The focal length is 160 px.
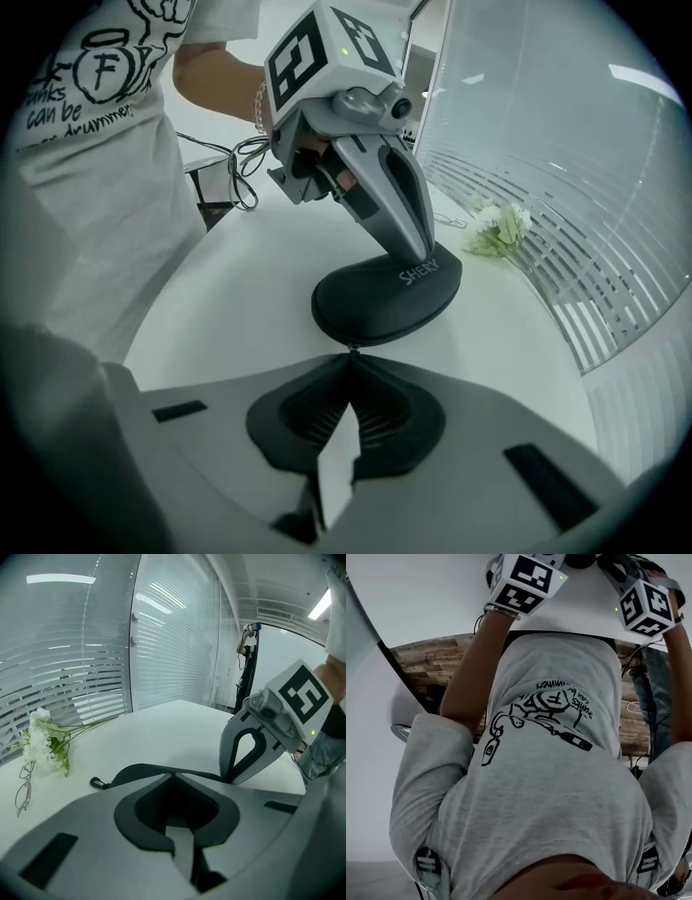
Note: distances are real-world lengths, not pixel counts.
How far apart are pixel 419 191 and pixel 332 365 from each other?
0.135 metres

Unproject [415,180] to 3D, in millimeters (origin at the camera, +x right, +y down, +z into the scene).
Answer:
(51, -71, 110)

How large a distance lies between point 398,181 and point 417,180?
1.5 cm

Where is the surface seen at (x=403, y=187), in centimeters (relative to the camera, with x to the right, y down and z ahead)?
(4.3, -6.7, 11.6)

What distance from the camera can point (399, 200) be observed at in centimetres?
9.1

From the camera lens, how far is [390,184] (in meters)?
0.088

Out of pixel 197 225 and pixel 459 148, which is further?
pixel 459 148

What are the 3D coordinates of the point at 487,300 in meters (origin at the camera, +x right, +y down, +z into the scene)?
(0.182, 0.035, 0.177)

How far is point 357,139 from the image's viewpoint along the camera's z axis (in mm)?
81

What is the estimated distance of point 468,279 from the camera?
0.656ft

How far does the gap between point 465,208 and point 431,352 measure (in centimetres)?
52.3

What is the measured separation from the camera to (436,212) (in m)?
0.356

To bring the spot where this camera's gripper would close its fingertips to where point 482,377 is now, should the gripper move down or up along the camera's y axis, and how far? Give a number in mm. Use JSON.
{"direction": "down", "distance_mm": 41}

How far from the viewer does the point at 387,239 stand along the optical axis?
0.102 m

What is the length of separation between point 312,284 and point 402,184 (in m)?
0.122

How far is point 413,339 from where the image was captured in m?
0.134

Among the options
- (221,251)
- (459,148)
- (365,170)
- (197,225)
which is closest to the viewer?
(365,170)

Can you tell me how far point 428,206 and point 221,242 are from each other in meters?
0.248

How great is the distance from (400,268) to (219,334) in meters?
0.156

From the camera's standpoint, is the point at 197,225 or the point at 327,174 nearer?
the point at 327,174

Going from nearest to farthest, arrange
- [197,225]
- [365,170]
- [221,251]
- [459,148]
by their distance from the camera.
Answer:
[365,170] → [221,251] → [197,225] → [459,148]

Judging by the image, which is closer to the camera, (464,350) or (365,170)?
(365,170)

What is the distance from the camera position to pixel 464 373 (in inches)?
4.42

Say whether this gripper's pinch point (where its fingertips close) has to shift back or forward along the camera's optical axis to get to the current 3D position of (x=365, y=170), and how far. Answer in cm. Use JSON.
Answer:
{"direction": "back", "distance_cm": 2.7}

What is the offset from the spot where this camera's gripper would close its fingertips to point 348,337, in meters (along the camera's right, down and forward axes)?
(0.007, -0.010, 0.001)

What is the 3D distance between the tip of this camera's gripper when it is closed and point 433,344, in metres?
0.089

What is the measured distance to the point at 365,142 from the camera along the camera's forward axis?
84 millimetres
